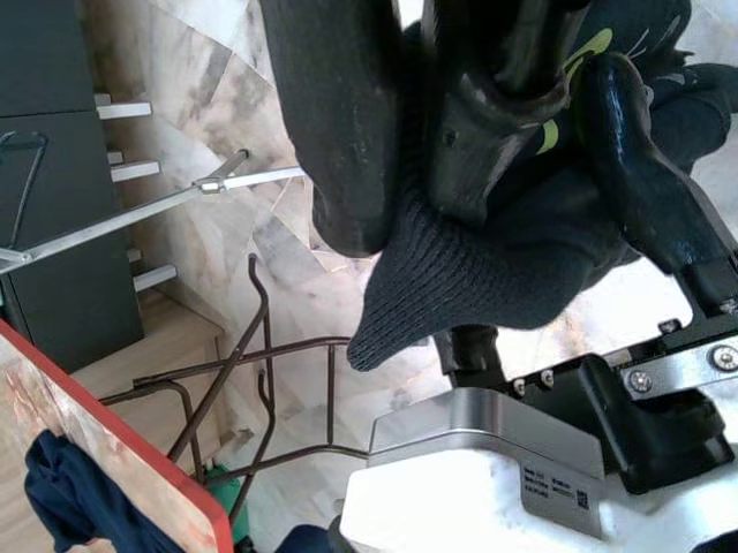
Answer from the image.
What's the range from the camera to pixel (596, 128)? 11.8 cm
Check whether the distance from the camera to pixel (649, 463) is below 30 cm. Yes
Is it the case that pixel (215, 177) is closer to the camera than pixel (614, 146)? No
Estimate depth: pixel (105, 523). 62.4 cm
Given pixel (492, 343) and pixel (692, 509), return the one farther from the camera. Pixel (492, 343)
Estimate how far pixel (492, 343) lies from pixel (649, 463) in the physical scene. 6.1 cm
